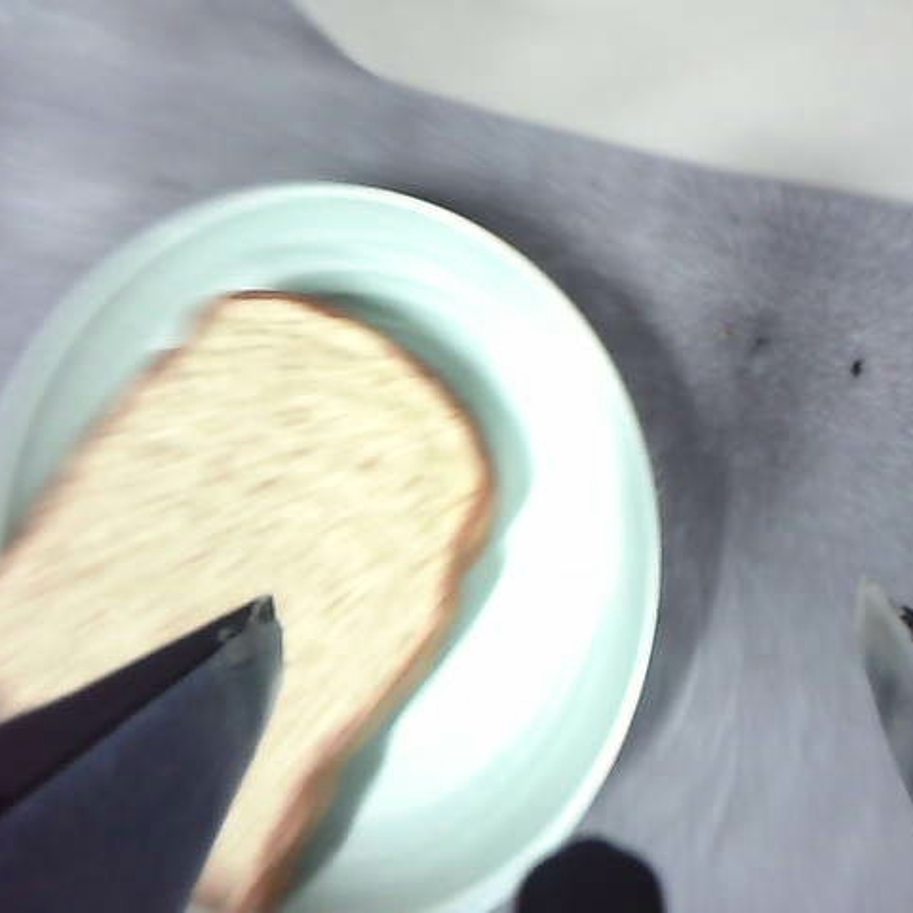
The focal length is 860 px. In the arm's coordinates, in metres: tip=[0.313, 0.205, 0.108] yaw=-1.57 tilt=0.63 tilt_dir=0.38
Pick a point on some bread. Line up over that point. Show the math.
Bread: pixel (288, 457)
Going straight down, the gripper lands at: (653, 625)
Error right in the image ~ -0.095 m
Error up in the image ~ 0.042 m
Image right, in the arm's axes = (cos(yaw), sin(yaw)) = (cos(-1.57), sin(-1.57)) = (0.001, -1.000)
Image up, in the arm's axes = (-sin(yaw), cos(yaw)) = (1.000, 0.001)
Move = error right * image right + error up * image up = -0.095 * (0.001, -1.000) + 0.042 * (1.000, 0.001) = (0.042, 0.095) m
Goal = tip + move = (0.313, 0.205) + (0.042, 0.095) = (0.355, 0.300) m
Distance to move = sqrt(0.042**2 + 0.095**2) = 0.104 m
Lined up already (within 0.02 m)? 0.104 >= 0.02, so no
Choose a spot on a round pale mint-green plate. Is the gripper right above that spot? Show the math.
Round pale mint-green plate: pixel (495, 759)
Going straight down, the gripper lands at: (653, 625)
Error right in the image ~ -0.045 m
Error up in the image ~ -0.035 m
Image right, in the arm's axes = (cos(yaw), sin(yaw)) = (cos(-1.57), sin(-1.57)) = (0.001, -1.000)
Image up, in the arm's axes = (-sin(yaw), cos(yaw)) = (1.000, 0.001)
Move = error right * image right + error up * image up = -0.045 * (0.001, -1.000) + (-0.035) * (1.000, 0.001) = (-0.035, 0.045) m
Goal = tip + move = (0.313, 0.205) + (-0.035, 0.045) = (0.278, 0.250) m
Distance to move = sqrt((-0.035)**2 + 0.045**2) = 0.057 m
Lined up (within 0.02 m)? 0.057 >= 0.02, so no
